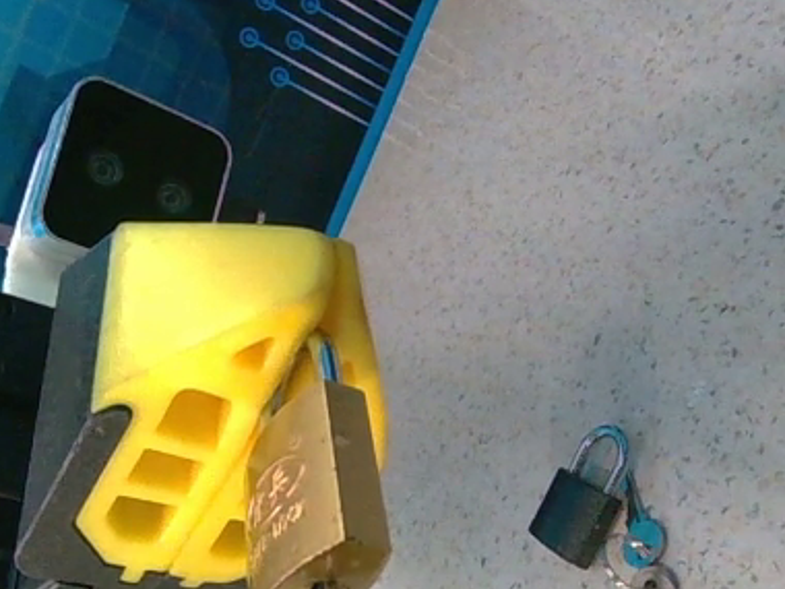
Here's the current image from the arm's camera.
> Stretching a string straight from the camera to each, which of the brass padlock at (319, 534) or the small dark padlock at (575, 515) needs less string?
The brass padlock.
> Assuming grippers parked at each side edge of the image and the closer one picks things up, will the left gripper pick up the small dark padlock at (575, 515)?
No.
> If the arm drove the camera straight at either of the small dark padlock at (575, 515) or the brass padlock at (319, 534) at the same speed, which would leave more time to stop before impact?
The small dark padlock.
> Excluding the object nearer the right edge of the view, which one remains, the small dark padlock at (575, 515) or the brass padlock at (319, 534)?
The brass padlock.
